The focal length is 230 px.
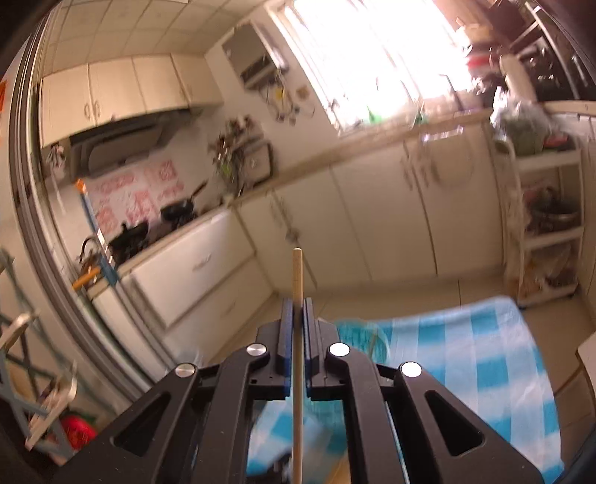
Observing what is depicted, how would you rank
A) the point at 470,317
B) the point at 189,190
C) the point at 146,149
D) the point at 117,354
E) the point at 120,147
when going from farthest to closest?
the point at 189,190, the point at 146,149, the point at 120,147, the point at 117,354, the point at 470,317

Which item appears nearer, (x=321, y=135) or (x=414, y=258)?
(x=414, y=258)

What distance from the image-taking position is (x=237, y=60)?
122.0 cm

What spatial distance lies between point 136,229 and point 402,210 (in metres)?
1.384

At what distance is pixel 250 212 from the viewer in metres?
1.370

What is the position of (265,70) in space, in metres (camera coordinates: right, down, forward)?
(-0.219, -1.223, 1.202)

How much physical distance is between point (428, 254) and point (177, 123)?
1.789 meters

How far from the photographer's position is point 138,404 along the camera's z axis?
46 mm

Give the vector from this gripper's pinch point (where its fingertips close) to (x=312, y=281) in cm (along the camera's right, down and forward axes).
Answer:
(9.1, 16.2, 128.7)

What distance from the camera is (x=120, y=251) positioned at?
1014 millimetres

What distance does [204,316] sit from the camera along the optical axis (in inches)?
45.46

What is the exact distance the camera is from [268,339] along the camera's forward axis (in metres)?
0.091

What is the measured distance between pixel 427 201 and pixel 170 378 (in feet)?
3.335

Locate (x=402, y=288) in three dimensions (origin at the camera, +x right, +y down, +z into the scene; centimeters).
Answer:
(56.5, 20.9, 113.9)

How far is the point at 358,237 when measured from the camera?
43.73 inches

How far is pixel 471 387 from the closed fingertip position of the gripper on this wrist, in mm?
320

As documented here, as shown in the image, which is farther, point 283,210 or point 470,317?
point 283,210

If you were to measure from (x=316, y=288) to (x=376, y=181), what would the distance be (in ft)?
2.552

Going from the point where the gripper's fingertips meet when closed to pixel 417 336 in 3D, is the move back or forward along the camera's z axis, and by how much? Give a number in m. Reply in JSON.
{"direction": "forward", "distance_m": 0.240}

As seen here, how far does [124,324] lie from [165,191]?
115.2 centimetres

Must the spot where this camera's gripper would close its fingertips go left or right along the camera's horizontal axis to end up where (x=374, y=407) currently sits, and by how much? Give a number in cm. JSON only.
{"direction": "right", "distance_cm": 2.1}

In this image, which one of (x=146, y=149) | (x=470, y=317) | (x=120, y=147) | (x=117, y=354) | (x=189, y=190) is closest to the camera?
(x=470, y=317)

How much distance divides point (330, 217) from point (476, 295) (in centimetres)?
82.4

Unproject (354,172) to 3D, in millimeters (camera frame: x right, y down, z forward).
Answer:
(253, -344, 958)

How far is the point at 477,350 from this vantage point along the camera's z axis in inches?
10.41

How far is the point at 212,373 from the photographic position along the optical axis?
72 mm

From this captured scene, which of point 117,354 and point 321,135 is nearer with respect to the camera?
point 117,354
